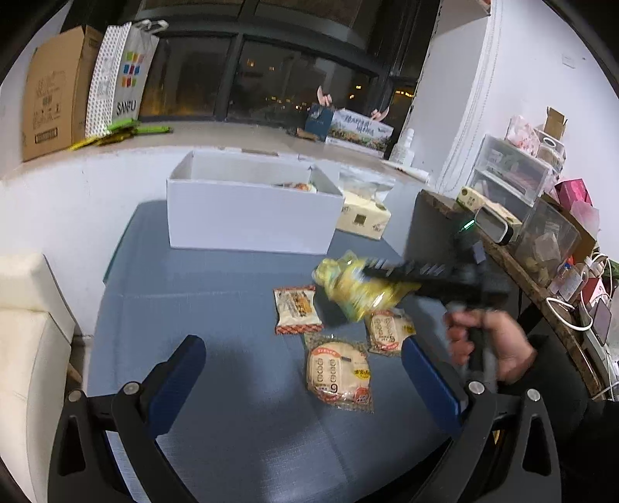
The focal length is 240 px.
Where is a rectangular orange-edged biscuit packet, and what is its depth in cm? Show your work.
Pixel: (298, 309)
Edges: (277, 312), (315, 309)
Apparent span = sqrt((315 - 277)^2 + (312 - 309)^2) = 38 px
True span: about 4.9 cm
Distance = focal length * true span / apparent span = 240 * 4.9 / 38 = 30.9 cm
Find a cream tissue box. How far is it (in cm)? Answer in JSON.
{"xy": [364, 219], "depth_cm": 50.6}
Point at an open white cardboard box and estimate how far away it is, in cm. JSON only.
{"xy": [251, 216], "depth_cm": 34.9}
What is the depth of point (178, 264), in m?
0.321
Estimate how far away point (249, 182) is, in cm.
50.0
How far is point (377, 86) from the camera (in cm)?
88.1
